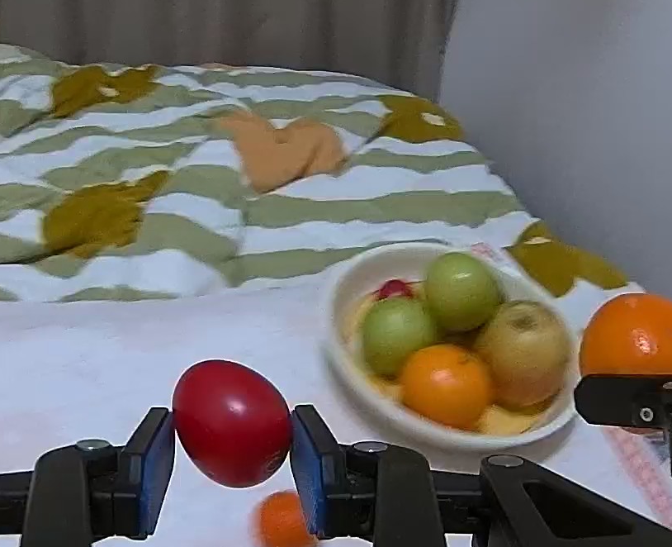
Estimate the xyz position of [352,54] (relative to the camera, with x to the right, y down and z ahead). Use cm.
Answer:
(5.5, -57.8, 156.9)

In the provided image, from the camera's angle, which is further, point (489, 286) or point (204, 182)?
point (204, 182)

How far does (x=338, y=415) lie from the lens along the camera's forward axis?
39.2cm

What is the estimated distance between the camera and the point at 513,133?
4.168 feet

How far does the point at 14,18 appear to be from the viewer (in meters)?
1.19

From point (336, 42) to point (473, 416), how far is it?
4.493ft

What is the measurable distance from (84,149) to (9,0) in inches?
22.42

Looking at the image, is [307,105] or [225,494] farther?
[307,105]

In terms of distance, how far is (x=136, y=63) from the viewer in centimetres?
139.8

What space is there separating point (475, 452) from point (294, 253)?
51.1cm

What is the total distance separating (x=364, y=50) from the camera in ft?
5.15

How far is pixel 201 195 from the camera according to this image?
2.739ft

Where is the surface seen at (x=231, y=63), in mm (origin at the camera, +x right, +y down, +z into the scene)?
(-247, -522, 1457)

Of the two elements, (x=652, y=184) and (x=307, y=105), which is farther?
(x=307, y=105)

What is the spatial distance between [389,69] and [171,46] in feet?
1.90

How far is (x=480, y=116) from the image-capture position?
1.37 m

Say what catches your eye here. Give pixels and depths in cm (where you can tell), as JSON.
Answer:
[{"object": "yellowish apple", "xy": [523, 341], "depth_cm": 39.2}, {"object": "small red fruit", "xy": [232, 422], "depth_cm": 13.7}, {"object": "smaller orange", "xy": [447, 385], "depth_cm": 36.3}, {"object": "fruit bowl", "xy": [350, 360]}, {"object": "white cloth", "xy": [86, 360], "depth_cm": 38.6}]

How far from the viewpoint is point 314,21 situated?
1.47m
